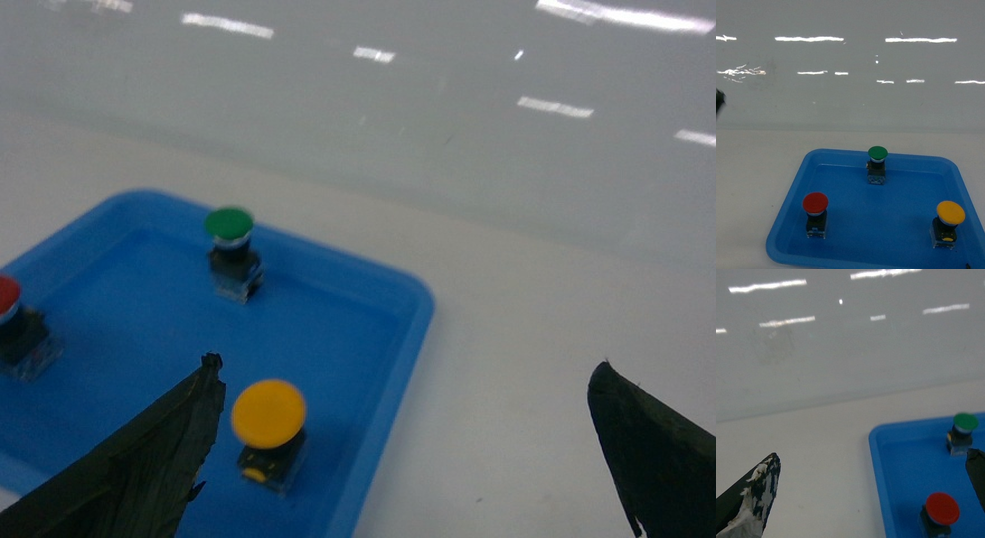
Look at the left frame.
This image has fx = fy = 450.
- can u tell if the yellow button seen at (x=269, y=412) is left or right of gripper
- Left
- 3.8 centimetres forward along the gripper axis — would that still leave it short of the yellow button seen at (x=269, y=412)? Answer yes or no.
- Yes
